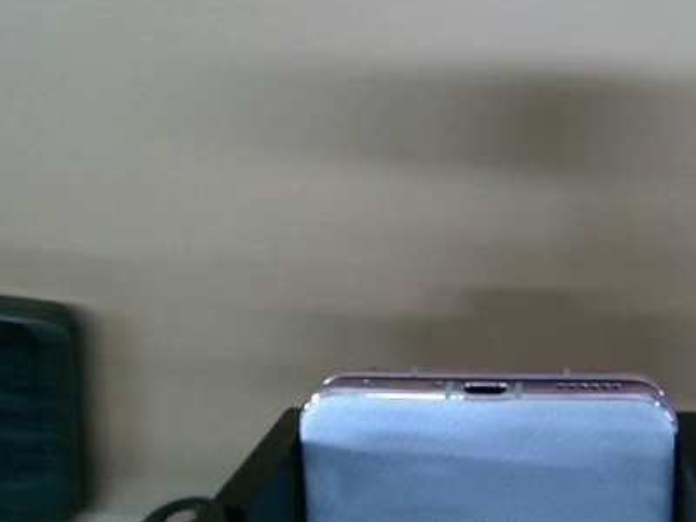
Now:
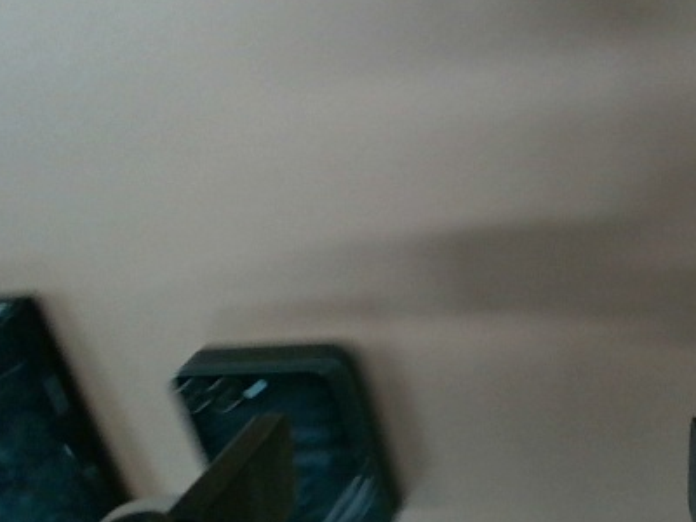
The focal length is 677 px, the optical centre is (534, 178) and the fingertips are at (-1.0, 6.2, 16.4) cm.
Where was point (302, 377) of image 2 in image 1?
[8, 331]
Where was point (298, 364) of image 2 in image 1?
[13, 320]
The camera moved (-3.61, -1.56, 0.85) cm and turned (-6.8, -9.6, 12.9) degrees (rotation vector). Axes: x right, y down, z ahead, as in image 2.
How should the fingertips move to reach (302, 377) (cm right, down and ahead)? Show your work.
Match in image 1: (8, 331)
Lens distortion: small
Without the rotation = (8, 331) rotated by (6.8, 9.6, -12.9) degrees = (212, 325)
Parallax in x = 212 - 302 = -90 px
Pixels from centre = 212 - 534 = -322 px
Depth = (focal length × move right - pixels from centre × move ahead) / parallax = (677 × (-3.61) - (-322) × 0.85) / (-90) = (-2443.97 - (-273.7)) / (-90) = -2170.27 / (-90) = 24.1 cm
Right of the camera = (x - centre x) × depth / focal length = (302 - 534) × 24.1 / 677 = -8.3 cm
Down from the camera = (y - centre y) × depth / focal length = (377 - 178) × 24.1 / 677 = 7.1 cm
Offset = (right, down, depth) - fingertips = (-8.3, 7.1, 24.1) - (-1.0, 6.2, 16.4) = (-7.3, 0.9, 7.7) cm
Is that point where the fingertips would close? no
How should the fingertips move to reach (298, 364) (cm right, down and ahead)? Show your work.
Match in image 1: (13, 320)
Lens distortion: small
Without the rotation = (13, 320) rotated by (6.8, 9.6, -12.9) degrees = (213, 315)
Parallax in x = 213 - 298 = -85 px
Pixels from centre = 213 - 534 = -321 px
Depth = (focal length × move right - pixels from centre × move ahead) / parallax = (677 × (-3.61) - (-321) × 0.85) / (-85) = (-2443.97 - (-272.85)) / (-85) = -2171.12 / (-85) = 25.5 cm
Right of the camera = (x - centre x) × depth / focal length = (298 - 534) × 25.5 / 677 = -8.9 cm
Down from the camera = (y - centre y) × depth / focal length = (364 - 178) × 25.5 / 677 = 7.0 cm
Offset = (right, down, depth) - fingertips = (-8.9, 7.0, 25.5) - (-1.0, 6.2, 16.4) = (-7.9, 0.8, 9.1) cm
Is that point where the fingertips would close? no
